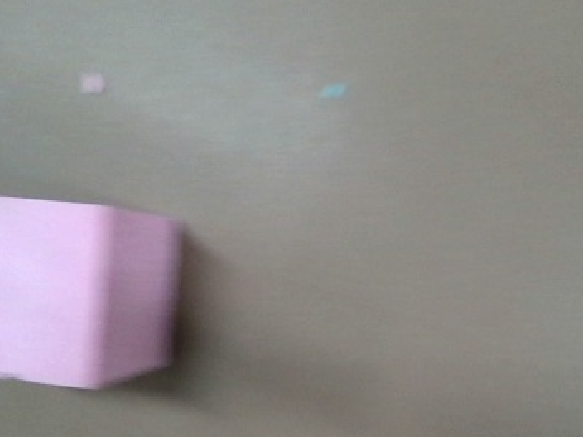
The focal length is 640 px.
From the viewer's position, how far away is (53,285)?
21.0 centimetres

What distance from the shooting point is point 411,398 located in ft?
0.800

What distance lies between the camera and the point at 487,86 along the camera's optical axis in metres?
0.247

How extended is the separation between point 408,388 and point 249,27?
0.513ft

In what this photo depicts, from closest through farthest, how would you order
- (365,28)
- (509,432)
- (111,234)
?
(111,234) → (509,432) → (365,28)

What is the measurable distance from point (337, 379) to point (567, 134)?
5.12 inches

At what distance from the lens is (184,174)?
269 millimetres

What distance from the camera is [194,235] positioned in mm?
266

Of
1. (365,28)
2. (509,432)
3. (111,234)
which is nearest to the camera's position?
(111,234)

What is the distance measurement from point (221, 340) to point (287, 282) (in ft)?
0.119

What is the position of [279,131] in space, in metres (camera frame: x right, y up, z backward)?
(-0.004, 0.034, -0.262)

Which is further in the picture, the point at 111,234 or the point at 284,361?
the point at 284,361

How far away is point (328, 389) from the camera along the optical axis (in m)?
0.251

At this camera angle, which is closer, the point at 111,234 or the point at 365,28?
the point at 111,234

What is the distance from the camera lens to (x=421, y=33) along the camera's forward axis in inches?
9.97

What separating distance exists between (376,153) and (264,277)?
66 mm

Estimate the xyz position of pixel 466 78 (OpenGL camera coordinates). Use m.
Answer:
(0.067, 0.054, -0.249)

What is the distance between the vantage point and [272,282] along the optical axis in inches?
10.18

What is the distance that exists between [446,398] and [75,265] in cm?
14.3

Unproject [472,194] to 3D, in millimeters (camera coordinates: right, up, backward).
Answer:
(70, 9, -245)

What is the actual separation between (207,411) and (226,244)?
0.069 meters

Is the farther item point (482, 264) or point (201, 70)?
point (201, 70)

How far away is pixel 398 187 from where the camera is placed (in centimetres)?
25.1
